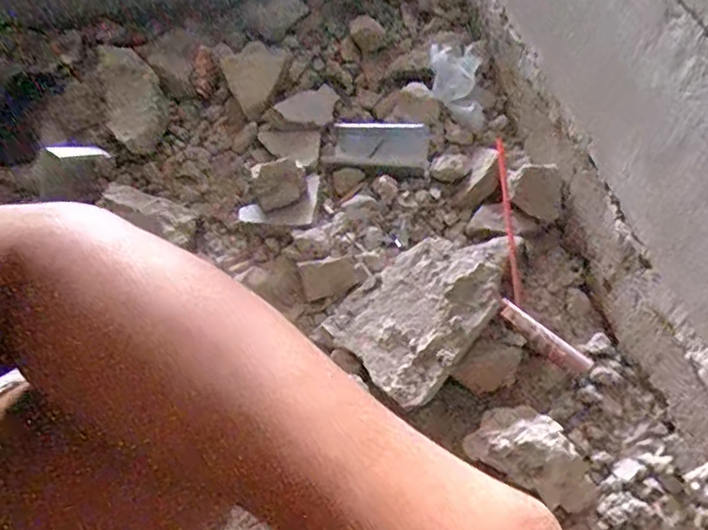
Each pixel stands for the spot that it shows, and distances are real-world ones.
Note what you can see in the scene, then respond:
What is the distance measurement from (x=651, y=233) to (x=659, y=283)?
4.9cm

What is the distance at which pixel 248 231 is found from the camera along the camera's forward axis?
2.550 feet

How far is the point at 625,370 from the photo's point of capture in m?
0.644

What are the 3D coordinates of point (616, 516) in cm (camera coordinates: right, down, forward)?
(26.1, 24.9, 56.6)

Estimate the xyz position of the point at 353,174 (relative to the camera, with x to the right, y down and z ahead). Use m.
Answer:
(-0.001, -0.130, 0.822)

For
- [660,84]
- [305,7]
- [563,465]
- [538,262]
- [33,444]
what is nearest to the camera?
[33,444]

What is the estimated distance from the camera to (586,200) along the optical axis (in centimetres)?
66.0

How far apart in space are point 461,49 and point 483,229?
0.959 ft

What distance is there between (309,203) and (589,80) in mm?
365

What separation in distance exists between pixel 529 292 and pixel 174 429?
20.03 inches

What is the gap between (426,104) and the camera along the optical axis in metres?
0.856

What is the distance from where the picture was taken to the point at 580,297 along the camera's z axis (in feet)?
2.229

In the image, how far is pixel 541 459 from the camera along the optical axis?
0.559 metres

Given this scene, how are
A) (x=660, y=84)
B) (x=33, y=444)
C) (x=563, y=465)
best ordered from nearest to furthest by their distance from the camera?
(x=33, y=444)
(x=660, y=84)
(x=563, y=465)

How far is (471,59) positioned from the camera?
0.840 m

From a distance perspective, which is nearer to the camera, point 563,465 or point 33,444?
point 33,444

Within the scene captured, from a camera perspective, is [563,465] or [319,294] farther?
[319,294]

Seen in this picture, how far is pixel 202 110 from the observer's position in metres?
0.768

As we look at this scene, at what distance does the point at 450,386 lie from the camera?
60.5 cm

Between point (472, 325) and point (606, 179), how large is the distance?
0.211 m

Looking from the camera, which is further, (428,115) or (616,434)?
(428,115)

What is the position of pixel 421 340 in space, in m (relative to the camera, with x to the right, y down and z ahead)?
(0.073, 0.082, 0.620)

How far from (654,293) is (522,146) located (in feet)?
1.064
